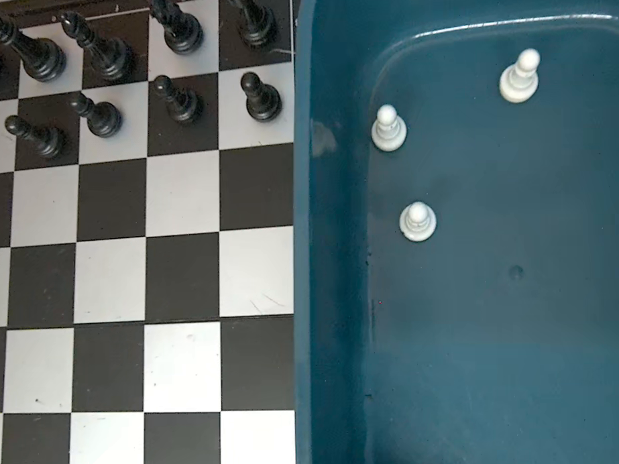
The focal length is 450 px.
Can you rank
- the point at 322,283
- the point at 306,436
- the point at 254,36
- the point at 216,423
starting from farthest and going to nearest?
the point at 254,36, the point at 216,423, the point at 322,283, the point at 306,436

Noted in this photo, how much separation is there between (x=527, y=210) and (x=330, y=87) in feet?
0.322

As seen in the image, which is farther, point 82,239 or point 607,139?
point 82,239

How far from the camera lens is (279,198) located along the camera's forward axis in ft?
0.661

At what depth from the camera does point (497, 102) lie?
0.203m

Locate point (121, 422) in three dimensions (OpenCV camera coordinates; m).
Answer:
(-0.082, 0.079, 0.200)

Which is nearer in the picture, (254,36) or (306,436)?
(306,436)

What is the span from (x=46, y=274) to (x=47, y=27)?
11.9 cm

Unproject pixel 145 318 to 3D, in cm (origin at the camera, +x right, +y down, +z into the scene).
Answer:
(-7.3, 3.7, 20.5)

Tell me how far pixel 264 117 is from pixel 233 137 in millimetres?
17

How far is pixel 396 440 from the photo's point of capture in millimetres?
189

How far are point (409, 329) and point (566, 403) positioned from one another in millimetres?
69

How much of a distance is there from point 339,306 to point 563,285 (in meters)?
0.096

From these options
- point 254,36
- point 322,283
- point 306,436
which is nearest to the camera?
point 306,436

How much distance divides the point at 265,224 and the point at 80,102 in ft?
0.309

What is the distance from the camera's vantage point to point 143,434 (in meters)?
0.196

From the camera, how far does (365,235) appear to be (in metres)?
0.205

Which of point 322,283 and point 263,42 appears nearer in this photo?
point 322,283

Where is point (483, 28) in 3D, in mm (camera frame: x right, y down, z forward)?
(80, -86, 208)

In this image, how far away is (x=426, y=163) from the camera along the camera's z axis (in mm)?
206

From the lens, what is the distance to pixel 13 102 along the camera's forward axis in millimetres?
240

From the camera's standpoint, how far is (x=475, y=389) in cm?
18.6

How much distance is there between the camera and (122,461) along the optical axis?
0.645 feet
